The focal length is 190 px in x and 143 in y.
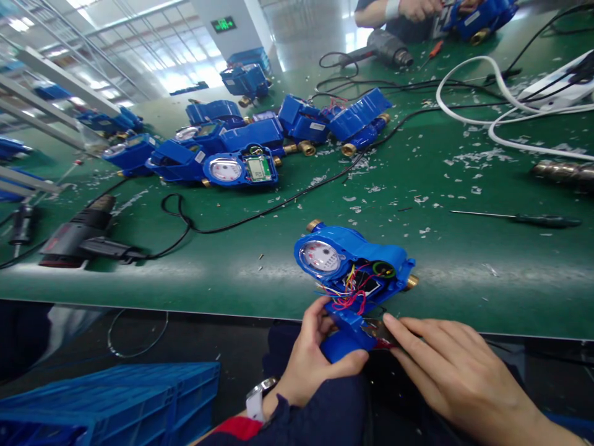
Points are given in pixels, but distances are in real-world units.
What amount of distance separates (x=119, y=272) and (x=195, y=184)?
325 mm

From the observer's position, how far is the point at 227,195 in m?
0.502

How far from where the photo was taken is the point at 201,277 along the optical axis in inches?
15.45

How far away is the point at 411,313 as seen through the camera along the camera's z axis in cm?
25.1

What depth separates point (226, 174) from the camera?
0.429 m

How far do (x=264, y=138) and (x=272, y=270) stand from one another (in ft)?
1.257

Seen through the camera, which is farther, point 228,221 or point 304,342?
point 228,221

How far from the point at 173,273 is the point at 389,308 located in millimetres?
413

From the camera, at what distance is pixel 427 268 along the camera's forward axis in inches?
10.80

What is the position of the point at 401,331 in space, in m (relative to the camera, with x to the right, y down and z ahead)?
(0.103, 0.142, 0.177)

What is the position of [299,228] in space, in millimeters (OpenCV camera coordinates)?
(6, 13, 386)

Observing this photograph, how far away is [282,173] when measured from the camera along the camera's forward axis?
1.611 feet

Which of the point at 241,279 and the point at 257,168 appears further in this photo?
the point at 257,168

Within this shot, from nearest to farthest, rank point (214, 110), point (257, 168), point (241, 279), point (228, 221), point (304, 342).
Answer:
point (304, 342) < point (241, 279) < point (257, 168) < point (228, 221) < point (214, 110)

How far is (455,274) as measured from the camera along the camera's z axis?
0.848ft

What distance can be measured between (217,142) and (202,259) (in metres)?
0.379

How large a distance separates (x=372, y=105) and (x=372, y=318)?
0.502 m

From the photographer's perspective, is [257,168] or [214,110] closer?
[257,168]

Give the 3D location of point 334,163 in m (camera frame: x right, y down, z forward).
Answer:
(0.090, -0.189, 0.456)

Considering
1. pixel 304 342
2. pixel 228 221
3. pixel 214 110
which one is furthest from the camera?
pixel 214 110

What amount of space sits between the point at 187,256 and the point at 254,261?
15.9 cm

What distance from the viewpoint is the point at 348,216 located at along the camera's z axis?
36.5cm

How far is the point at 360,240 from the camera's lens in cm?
25.0
